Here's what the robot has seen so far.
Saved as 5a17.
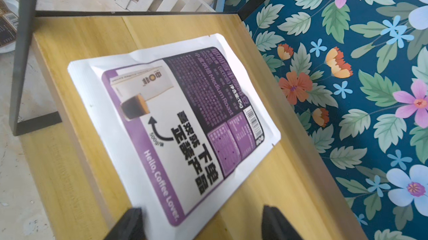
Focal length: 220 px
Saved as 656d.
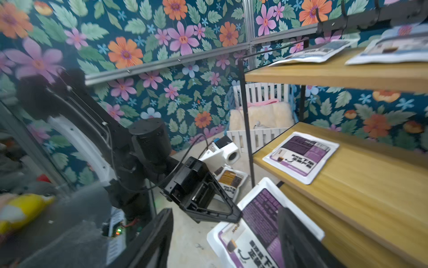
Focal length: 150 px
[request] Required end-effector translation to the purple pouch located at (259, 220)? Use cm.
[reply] Right: 5.0 centimetres; down: 10.2 centimetres; forward: 6.8 centimetres.
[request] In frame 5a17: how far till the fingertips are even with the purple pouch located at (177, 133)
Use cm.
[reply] 2.9 centimetres.
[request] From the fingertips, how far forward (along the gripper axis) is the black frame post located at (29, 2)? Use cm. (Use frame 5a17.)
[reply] 3.5 centimetres.
